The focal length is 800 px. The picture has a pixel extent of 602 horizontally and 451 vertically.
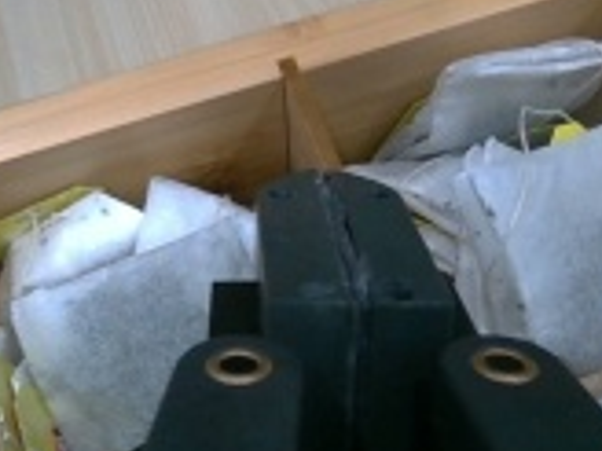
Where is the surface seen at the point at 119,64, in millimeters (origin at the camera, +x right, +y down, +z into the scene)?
(-56, -50, 241)

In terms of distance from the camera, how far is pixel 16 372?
0.450ft

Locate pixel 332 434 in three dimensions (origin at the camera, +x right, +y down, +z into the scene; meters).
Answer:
(0.003, 0.022, 0.084)

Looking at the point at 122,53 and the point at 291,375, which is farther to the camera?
the point at 122,53

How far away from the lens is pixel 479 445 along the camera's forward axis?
6.5 centimetres

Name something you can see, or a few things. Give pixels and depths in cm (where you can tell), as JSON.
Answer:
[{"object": "grey tea bag", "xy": [574, 240], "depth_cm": 13.0}, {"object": "thin string", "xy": [545, 119]}]

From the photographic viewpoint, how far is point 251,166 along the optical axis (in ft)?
0.536

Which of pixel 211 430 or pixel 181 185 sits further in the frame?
pixel 181 185

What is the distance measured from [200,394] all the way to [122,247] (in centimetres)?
8.4

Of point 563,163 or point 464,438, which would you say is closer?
point 464,438

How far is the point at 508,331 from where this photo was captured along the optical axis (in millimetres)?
128

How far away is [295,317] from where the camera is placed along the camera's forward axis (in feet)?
0.263

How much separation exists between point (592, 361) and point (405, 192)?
0.144ft

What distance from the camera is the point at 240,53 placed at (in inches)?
5.81

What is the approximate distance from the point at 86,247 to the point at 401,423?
0.084 m

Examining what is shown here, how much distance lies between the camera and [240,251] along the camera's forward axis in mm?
131

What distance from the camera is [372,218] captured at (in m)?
0.096

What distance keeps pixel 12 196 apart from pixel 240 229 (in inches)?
1.87
